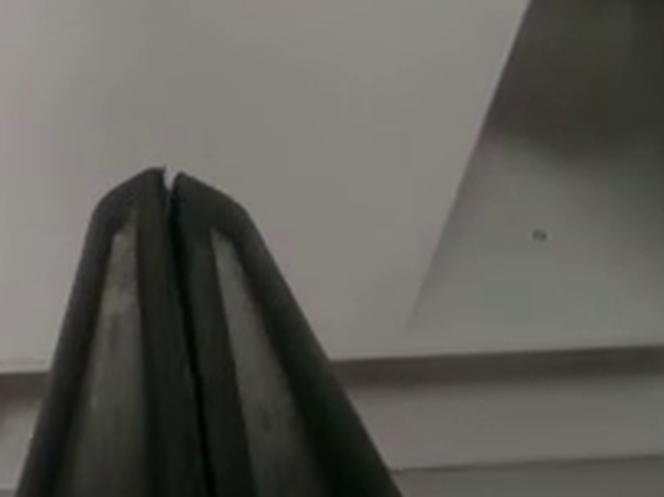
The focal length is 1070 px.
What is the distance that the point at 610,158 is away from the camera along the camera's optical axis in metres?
0.76

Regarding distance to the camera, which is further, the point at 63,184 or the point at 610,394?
the point at 610,394

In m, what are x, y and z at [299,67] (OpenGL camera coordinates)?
(-0.014, 0.074, -0.446)

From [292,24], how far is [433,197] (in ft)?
0.43

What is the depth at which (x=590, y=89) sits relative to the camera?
801 mm

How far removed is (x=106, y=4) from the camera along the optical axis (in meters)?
0.40

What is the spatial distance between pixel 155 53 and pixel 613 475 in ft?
1.57

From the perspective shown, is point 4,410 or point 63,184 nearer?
point 63,184

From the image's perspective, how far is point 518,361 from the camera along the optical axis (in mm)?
778

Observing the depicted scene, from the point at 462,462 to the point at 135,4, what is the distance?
43.1 centimetres

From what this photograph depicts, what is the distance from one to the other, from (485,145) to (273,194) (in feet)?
0.94

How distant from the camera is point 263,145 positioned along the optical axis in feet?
1.55

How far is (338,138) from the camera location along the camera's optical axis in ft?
1.58

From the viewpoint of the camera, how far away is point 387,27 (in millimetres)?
443

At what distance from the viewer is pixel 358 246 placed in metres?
0.54

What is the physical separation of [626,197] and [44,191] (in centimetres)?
41.6

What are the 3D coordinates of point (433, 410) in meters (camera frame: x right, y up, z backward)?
(0.063, -0.106, -0.738)

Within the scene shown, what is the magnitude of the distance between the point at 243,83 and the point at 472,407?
372 mm

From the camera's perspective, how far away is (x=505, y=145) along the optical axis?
0.75 metres

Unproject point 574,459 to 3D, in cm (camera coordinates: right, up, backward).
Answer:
(15.3, -13.8, -75.6)
